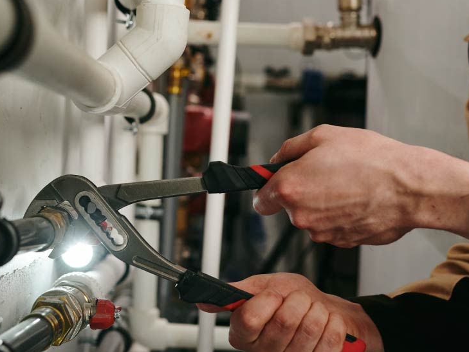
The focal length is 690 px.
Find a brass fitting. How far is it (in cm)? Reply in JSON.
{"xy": [346, 24], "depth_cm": 100.5}
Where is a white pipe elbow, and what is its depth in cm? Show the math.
Pixel: (145, 51)
Opposite edges: (100, 112), (178, 4)
Size in the image = sqrt((178 - 100)^2 + (112 - 4)^2) = 133 px
Actual size ≈ 10.1 cm
Distance = focal length * actual size / size in the image = 690 * 10.1 / 133 = 52.4 cm
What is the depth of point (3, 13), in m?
0.33
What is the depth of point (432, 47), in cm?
81.0
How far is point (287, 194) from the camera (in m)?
0.50
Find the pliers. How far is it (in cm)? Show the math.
Pixel: (138, 249)
Opposite edges: (51, 182), (365, 344)
Size in the image = sqrt((365 - 51)^2 + (344 - 182)^2) = 353 px
Actual size ≈ 26.2 cm
Distance = focal length * actual size / size in the image = 690 * 26.2 / 353 = 51.2 cm
